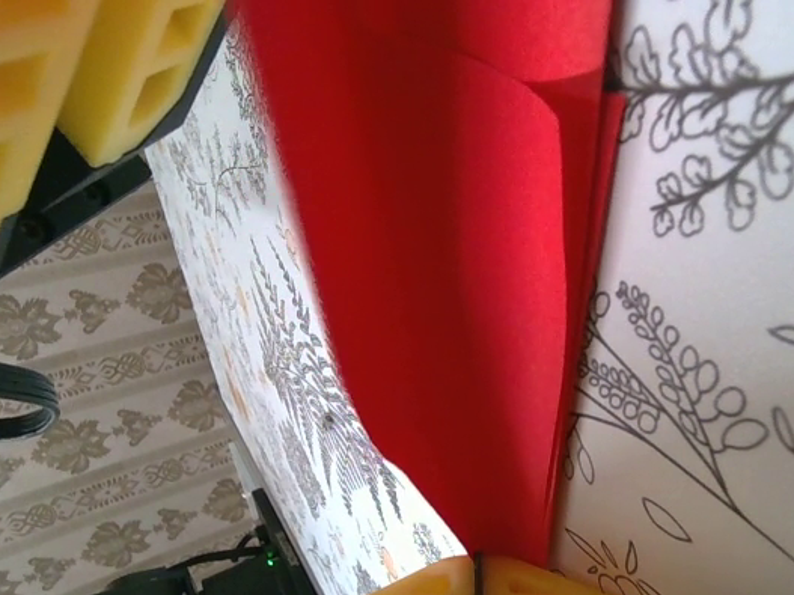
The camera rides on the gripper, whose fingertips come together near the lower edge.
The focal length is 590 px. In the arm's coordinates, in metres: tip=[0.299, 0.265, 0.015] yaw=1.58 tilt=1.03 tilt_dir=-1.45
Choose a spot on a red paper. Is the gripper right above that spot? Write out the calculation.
Red paper: at (436, 124)
Spot straight below the gripper: (522, 562)
Gap right in the image ≈ -0.010 m
Gap up in the image ≈ 0.067 m
Image right, in the arm's axes = (cos(yaw), sin(yaw)) = (cos(1.58), sin(1.58)) = (-0.009, 1.000)
Image up, in the arm's axes = (-sin(yaw), cos(yaw)) = (-1.000, -0.009)
Move = gap right × image right + gap up × image up = -0.010 × (-0.009, 1.000) + 0.067 × (-1.000, -0.009) = (-0.067, -0.011) m
Goal = tip + move = (0.299, 0.265) + (-0.067, -0.011) = (0.232, 0.254) m
Length of the move = √((-0.067)² + (-0.011)²) = 0.068 m
Lined up (within 0.02 m)? 0.068 ≥ 0.02, so no
